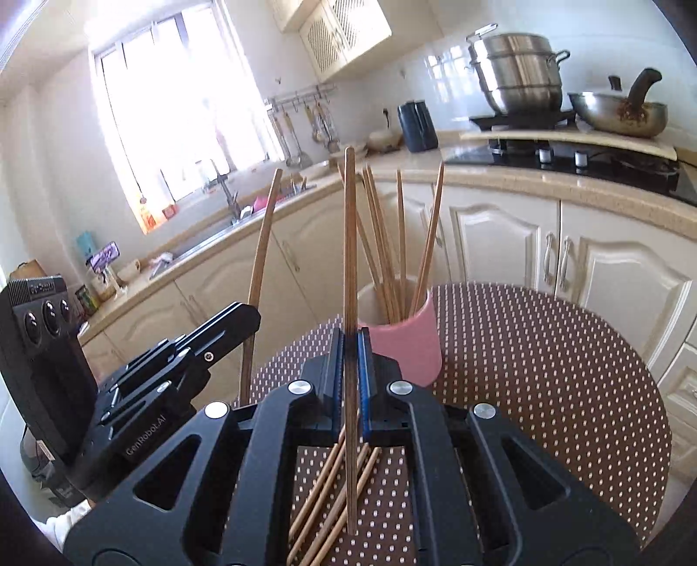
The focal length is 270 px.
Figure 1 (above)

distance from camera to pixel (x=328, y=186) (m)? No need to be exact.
1.02 meters
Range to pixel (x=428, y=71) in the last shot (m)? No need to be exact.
1.06 meters
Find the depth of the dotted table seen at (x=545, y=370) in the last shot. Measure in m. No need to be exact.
0.22 meters
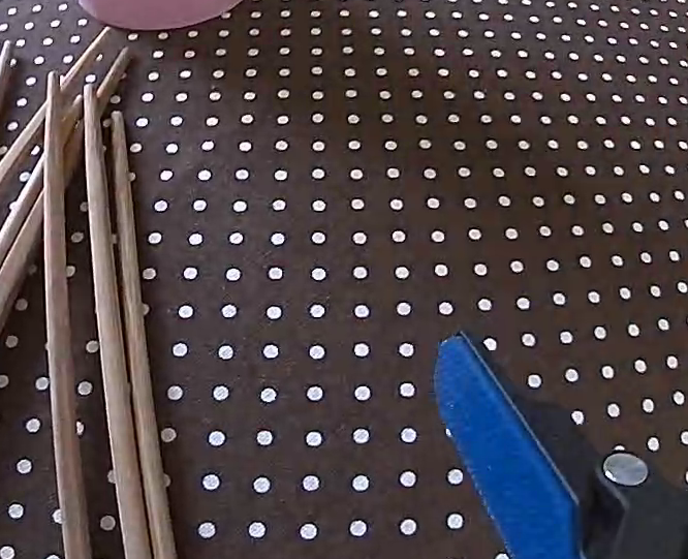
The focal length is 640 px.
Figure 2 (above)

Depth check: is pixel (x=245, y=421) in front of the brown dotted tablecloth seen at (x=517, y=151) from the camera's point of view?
yes
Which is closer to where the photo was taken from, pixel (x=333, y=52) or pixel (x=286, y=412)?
pixel (x=286, y=412)
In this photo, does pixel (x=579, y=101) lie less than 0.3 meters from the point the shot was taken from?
yes
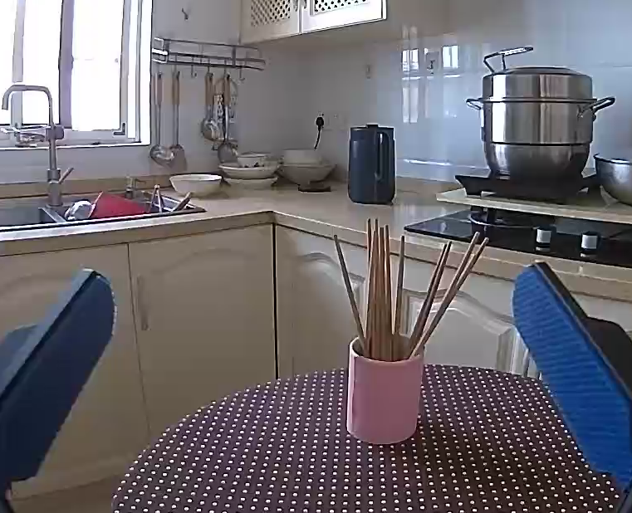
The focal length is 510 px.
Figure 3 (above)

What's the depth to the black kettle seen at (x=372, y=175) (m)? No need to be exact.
1.47 meters
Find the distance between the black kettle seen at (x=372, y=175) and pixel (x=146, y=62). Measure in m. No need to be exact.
0.89 meters
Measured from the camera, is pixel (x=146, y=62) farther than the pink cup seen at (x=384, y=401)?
yes
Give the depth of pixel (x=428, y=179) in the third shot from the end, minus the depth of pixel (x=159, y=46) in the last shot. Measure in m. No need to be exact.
-0.89 meters
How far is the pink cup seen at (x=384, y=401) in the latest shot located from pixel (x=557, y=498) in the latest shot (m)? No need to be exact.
0.21 meters
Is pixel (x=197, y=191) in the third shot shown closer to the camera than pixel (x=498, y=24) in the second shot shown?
no
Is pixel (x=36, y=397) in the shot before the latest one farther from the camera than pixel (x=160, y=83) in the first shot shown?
no
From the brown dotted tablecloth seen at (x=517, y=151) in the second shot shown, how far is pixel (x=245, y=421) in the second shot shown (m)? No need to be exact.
0.12 meters
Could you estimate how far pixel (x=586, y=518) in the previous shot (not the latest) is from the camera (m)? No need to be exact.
0.08 meters
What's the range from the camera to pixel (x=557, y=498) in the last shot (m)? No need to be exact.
0.42 meters
